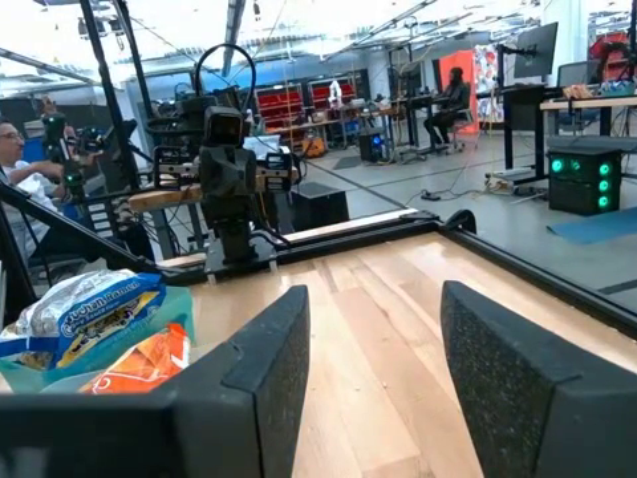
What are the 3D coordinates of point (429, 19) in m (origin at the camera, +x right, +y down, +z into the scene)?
(1.386, -2.744, 5.326)

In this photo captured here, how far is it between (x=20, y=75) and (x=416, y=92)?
14.097 ft

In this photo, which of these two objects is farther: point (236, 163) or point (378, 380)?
point (236, 163)

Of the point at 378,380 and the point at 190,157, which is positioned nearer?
the point at 378,380

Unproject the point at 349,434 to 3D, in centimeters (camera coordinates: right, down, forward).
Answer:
(2.7, 16.5, 36.2)

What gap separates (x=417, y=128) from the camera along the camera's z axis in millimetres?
5694

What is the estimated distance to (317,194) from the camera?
246.2cm

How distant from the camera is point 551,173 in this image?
356.1 centimetres

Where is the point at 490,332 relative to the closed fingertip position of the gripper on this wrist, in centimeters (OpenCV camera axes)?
(1.8, -0.2, -3.3)

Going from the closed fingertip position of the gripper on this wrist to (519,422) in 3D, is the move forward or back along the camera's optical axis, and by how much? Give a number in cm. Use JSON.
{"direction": "back", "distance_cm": 4.2}

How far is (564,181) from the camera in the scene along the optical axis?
3.48 meters

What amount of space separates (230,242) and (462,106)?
5.04 m

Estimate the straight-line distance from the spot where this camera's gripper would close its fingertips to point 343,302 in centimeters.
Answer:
51.1

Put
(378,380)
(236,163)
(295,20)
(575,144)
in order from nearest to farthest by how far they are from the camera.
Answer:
(378,380) < (236,163) < (575,144) < (295,20)

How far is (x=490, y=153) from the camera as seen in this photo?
17.476 ft

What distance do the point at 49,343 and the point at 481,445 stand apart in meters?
0.46

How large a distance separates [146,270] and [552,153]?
364.5cm

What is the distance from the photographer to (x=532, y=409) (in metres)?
0.06

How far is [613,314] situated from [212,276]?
579 millimetres

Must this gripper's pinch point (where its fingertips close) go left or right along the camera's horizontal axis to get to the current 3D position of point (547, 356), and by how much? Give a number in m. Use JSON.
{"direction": "right", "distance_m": 0.023}

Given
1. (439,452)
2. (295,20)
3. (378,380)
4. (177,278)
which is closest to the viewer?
(439,452)

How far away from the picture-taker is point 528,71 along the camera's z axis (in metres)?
3.71

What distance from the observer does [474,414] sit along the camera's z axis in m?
0.09

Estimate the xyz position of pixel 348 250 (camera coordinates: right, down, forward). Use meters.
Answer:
(0.056, 0.021, 0.804)

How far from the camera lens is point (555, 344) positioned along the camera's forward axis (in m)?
0.07

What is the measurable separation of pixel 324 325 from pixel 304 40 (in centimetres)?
525.6
